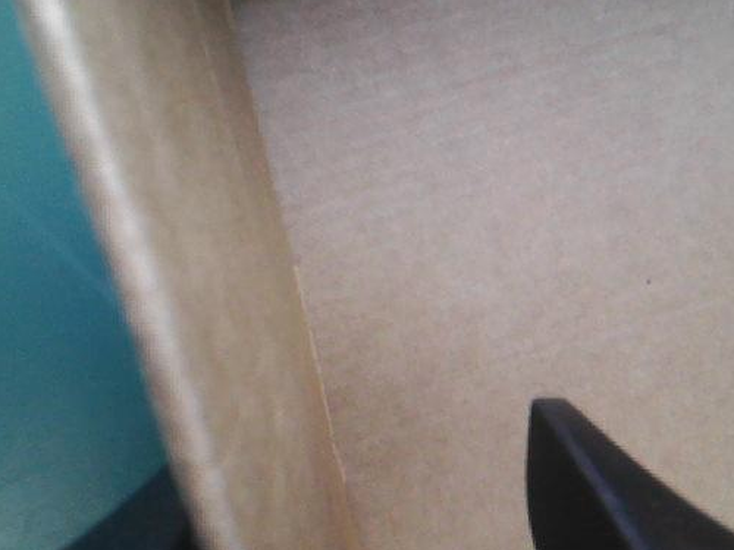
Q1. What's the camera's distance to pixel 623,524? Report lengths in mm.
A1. Its depth is about 80 mm.

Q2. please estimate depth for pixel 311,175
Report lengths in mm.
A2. The camera is 191 mm from pixel 311,175.

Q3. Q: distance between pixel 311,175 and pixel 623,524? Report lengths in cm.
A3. I get 13.1 cm.

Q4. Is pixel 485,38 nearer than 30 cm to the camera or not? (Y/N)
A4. Y

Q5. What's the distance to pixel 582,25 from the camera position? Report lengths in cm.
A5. 19.7 cm, roughly.

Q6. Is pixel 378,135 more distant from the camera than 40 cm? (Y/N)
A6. N

